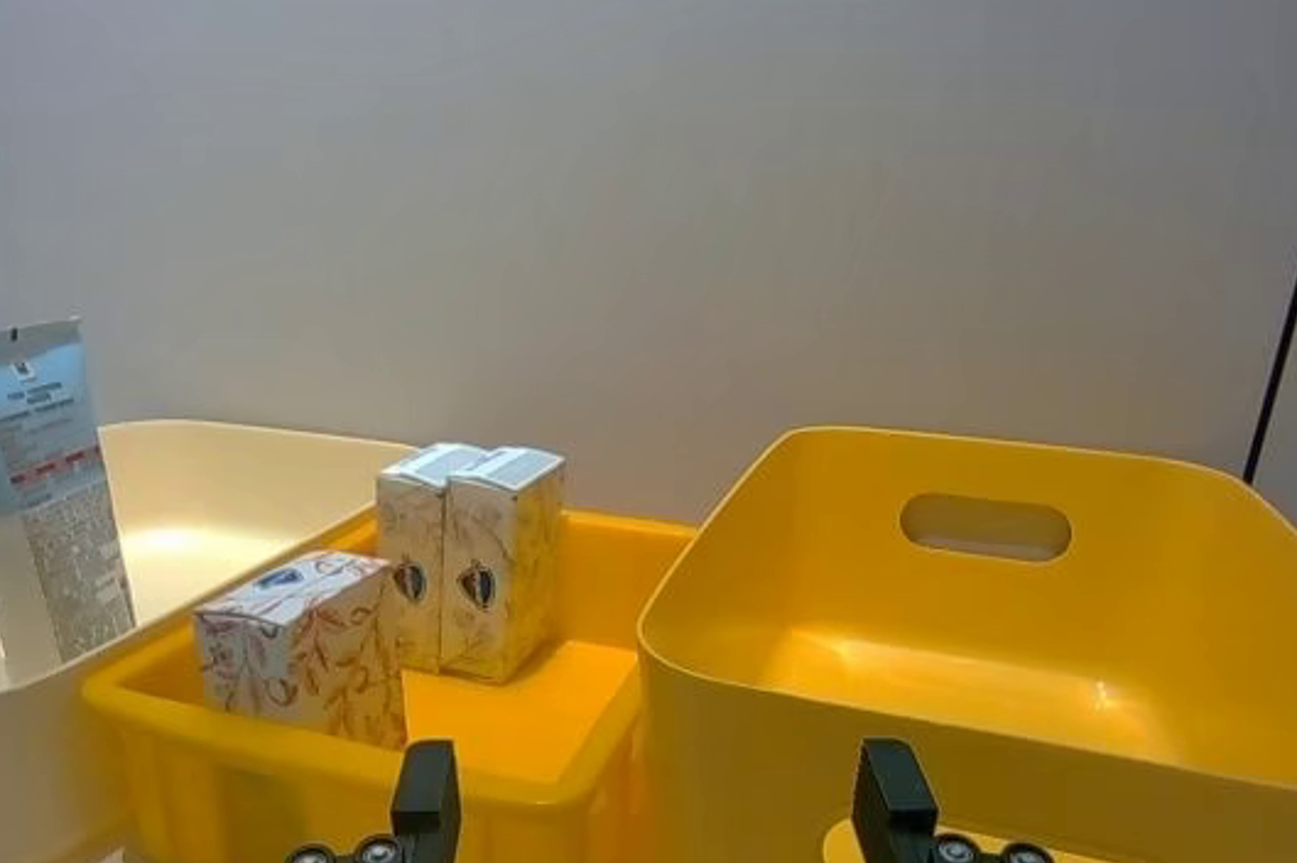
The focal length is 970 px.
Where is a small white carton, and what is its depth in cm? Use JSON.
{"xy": [292, 646], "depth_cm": 29.3}
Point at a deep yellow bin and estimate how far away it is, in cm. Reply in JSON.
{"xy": [1126, 670], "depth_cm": 47.2}
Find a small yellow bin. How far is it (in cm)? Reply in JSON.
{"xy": [229, 788], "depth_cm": 30.7}
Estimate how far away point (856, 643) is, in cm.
51.5
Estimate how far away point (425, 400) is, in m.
0.57
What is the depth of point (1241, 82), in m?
0.39
